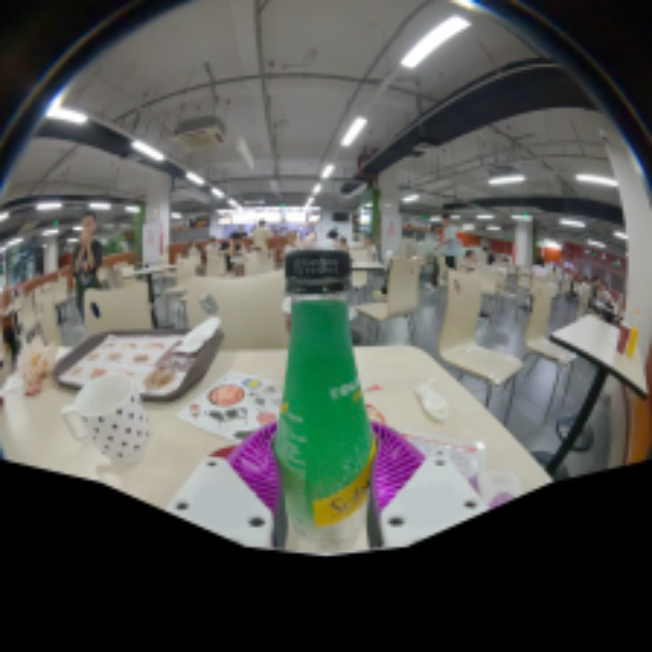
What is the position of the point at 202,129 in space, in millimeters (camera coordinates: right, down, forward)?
(-1899, -2956, 2581)

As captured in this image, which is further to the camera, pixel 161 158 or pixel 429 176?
pixel 429 176

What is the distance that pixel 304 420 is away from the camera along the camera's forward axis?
9.4 centimetres

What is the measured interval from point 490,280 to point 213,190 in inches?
267.47

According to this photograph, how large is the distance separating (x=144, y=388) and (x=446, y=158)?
6.266 meters

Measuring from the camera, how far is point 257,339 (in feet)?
2.341

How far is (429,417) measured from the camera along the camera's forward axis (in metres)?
0.315

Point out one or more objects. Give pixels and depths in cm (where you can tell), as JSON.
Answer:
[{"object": "cup", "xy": [112, 426]}, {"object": "green bottle", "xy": [321, 394], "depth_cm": 9.3}]

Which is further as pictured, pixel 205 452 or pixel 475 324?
pixel 475 324

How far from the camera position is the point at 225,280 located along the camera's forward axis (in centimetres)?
68.8

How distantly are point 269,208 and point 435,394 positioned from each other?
7.582m

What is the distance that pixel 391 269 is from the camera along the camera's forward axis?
65.00 inches

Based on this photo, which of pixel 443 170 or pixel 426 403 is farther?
pixel 443 170

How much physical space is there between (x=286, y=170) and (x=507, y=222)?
22.548 feet

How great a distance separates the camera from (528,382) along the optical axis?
67.05 inches

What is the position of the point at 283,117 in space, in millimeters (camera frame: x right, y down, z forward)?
(-756, -3565, 3223)

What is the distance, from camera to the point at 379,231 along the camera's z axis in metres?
6.355

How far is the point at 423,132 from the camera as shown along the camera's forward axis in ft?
9.747
